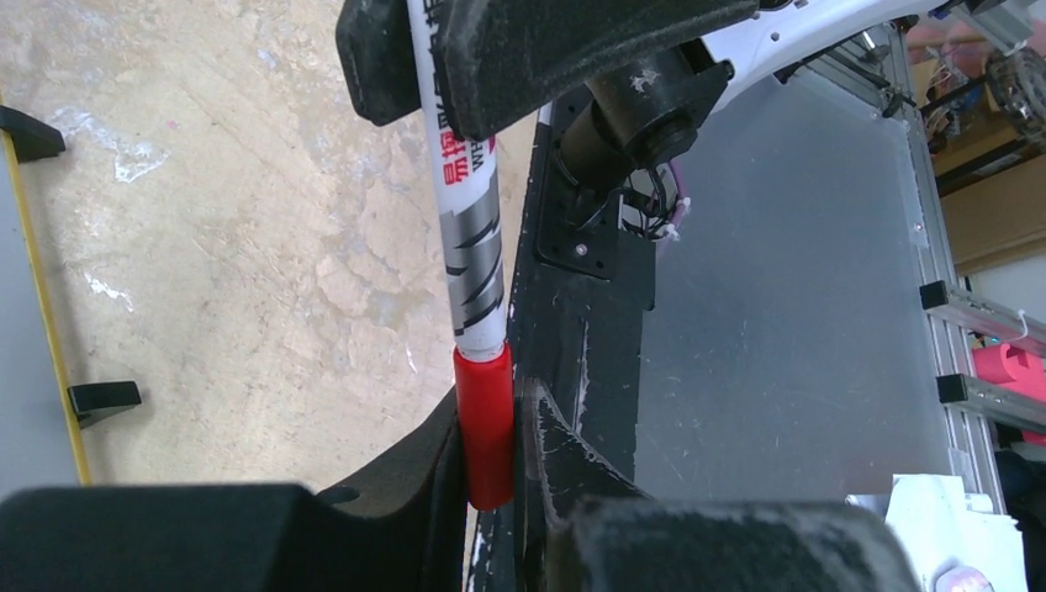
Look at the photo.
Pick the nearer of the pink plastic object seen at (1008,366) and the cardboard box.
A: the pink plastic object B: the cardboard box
A
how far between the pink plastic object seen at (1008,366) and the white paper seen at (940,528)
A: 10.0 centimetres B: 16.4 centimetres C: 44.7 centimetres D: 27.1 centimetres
D
